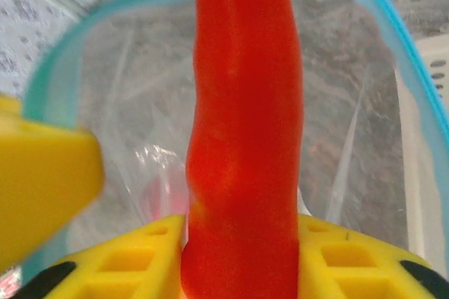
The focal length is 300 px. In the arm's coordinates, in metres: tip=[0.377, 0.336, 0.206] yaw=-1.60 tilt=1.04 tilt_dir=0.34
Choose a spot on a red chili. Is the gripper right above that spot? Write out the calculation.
Red chili: pixel (241, 254)
Spot straight below the gripper: (237, 230)
Gap right in the picture ~ 0.013 m
Gap up in the picture ~ -0.009 m
Picture right, in the arm's axes = (cos(yaw), sin(yaw)) = (cos(-1.60), sin(-1.60)) = (-0.029, -1.000)
Picture up, in the arm's axes = (-sin(yaw), cos(yaw)) = (1.000, -0.029)
Move = gap right * picture right + gap up * picture up = 0.013 * (-0.029, -1.000) + (-0.009) * (1.000, -0.029) = (-0.009, -0.013) m
Target = tip + move = (0.377, 0.336) + (-0.009, -0.013) = (0.368, 0.323) m
Length of the move = sqrt((-0.009)**2 + (-0.013)**2) = 0.016 m
Lined up (within 0.02 m)? 0.016 < 0.02, so yes
